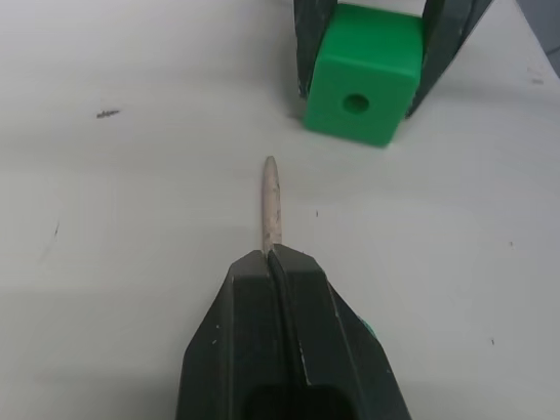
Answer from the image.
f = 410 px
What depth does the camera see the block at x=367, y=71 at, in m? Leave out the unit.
0.108
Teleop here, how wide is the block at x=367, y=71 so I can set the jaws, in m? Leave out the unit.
0.028
